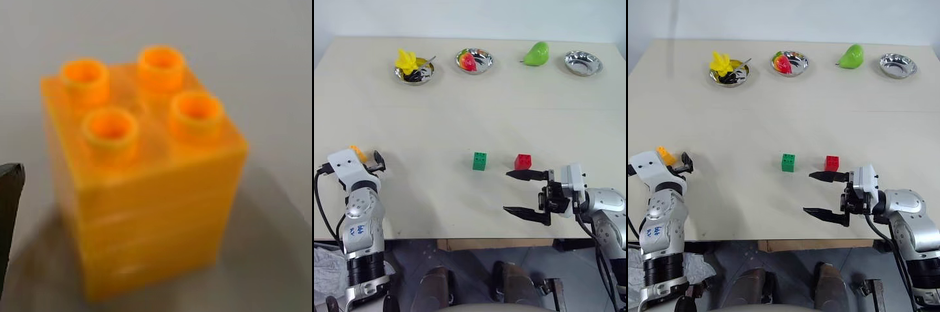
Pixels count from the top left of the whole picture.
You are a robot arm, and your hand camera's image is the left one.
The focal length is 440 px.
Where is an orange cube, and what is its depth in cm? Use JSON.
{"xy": [143, 166], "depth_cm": 8.2}
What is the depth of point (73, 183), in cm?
8.1
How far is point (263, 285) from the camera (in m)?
0.103
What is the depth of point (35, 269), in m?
0.107
